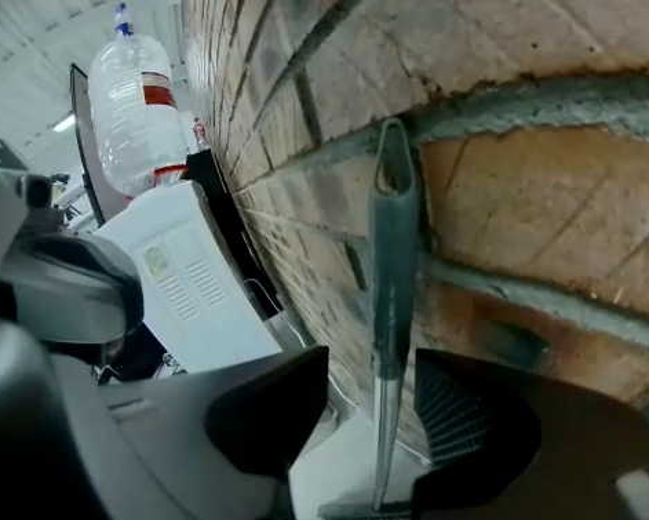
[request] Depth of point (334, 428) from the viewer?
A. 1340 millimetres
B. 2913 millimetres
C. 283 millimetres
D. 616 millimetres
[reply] D
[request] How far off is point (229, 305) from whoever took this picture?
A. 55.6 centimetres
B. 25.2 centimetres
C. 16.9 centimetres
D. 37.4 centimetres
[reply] A
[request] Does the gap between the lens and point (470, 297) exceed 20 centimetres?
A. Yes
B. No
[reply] B
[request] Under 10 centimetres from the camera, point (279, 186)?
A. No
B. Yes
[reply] A
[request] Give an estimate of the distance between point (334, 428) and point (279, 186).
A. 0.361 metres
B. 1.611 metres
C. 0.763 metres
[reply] C
